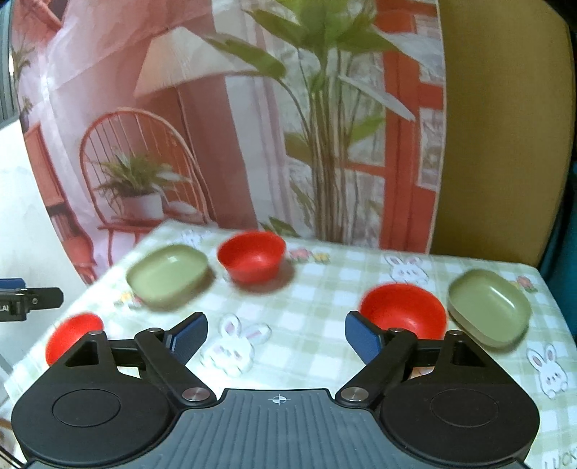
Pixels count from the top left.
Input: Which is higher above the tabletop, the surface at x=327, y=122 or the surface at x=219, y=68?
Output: the surface at x=219, y=68
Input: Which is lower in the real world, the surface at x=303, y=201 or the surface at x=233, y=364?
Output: the surface at x=233, y=364
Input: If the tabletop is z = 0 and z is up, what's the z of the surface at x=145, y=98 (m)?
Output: 0.339 m
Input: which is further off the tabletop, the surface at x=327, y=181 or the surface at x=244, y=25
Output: the surface at x=244, y=25
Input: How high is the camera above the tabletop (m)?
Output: 0.305 m
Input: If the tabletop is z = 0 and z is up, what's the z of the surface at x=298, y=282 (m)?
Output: 0.000 m
